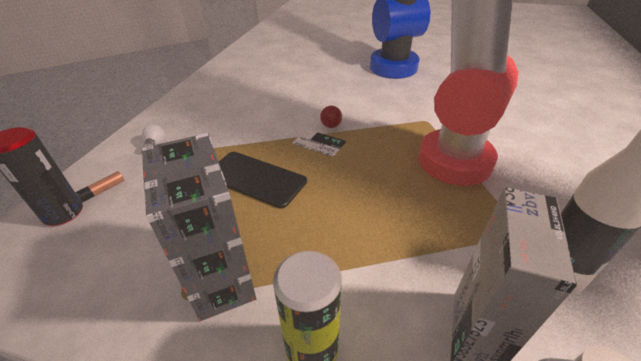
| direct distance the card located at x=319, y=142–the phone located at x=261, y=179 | 143 millimeters |
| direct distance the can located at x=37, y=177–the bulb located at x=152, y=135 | 196 millimeters |
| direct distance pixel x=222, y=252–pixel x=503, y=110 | 380 millimeters |
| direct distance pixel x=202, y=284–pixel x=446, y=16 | 1243 millimeters |
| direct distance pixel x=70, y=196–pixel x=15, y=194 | 1627 millimeters |
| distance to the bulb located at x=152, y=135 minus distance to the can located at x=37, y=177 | 171 millimeters |
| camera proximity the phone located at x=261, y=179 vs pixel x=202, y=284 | pixel x=202, y=284 |
